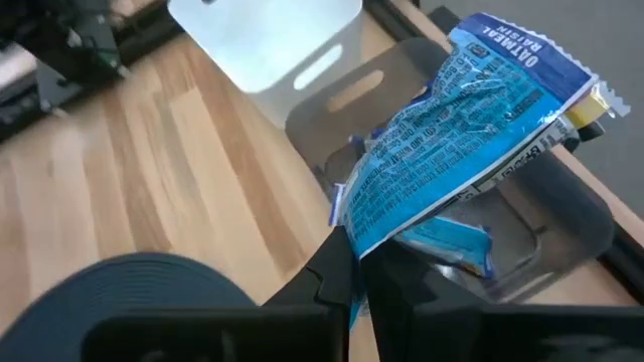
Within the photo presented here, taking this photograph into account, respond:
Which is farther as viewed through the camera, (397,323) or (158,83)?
(158,83)

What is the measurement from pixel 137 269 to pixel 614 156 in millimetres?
1353

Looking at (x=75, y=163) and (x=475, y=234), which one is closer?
(x=475, y=234)

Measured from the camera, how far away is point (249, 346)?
36 mm

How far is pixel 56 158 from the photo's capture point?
1.400 ft

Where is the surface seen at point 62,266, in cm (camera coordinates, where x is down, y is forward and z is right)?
(9.2, 35.8, -28.7)

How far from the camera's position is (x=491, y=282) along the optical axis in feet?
0.834

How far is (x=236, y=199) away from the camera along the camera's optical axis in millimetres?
339

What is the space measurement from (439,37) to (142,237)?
378mm

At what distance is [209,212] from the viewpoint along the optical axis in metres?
0.341

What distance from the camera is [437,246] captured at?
247 mm

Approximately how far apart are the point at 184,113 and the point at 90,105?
0.537 feet

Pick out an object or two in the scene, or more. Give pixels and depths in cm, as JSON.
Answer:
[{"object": "blue-and-white granola bar", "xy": [458, 127], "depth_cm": 8.2}]

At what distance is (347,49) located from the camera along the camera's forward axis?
304 mm

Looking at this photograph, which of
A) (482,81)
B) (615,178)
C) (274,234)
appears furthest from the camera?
(615,178)

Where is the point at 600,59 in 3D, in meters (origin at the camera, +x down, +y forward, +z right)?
(-0.450, 1.178, 1.008)

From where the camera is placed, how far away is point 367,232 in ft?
0.288

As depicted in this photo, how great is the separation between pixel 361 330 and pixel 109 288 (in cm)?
26.0
